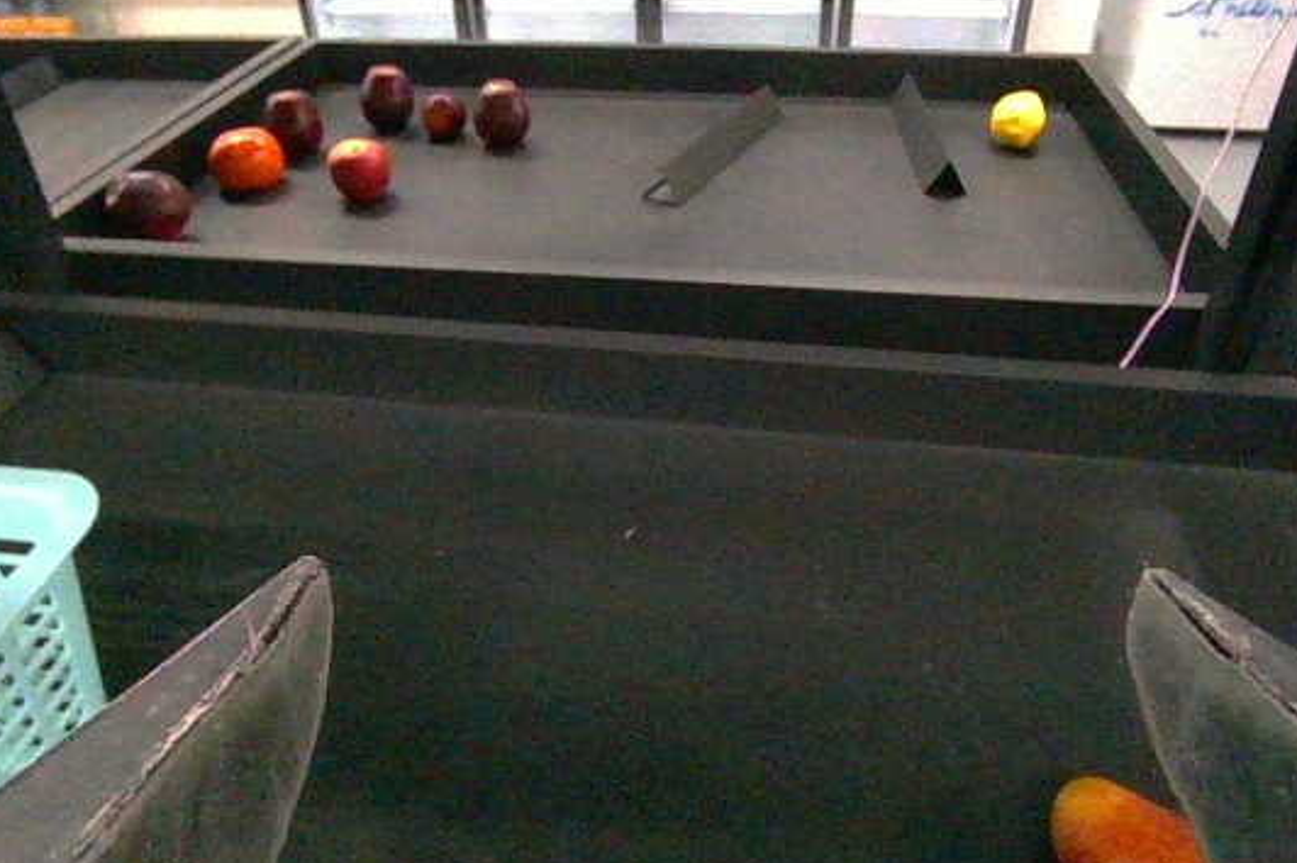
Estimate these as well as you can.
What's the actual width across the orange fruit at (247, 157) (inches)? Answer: 3.5 inches
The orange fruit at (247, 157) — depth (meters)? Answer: 1.202 meters
